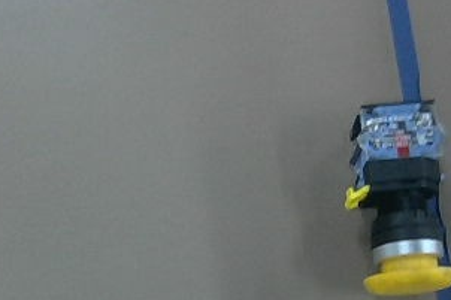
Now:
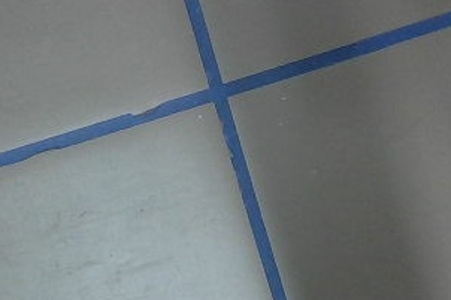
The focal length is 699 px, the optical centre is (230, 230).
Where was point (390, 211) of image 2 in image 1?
out of view
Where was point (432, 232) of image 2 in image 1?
out of view
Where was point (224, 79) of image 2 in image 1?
out of view
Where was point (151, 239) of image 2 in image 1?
out of view
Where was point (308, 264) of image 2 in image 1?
out of view
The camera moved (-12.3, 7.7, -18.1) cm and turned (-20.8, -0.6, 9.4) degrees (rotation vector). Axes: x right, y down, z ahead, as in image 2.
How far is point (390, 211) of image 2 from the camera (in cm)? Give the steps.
Same point in image 1: out of view, so can't triangulate
Depth by eye ≈ 50.7 cm
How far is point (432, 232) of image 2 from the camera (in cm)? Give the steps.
Same point in image 1: out of view, so can't triangulate
Depth by eye ≈ 51.0 cm
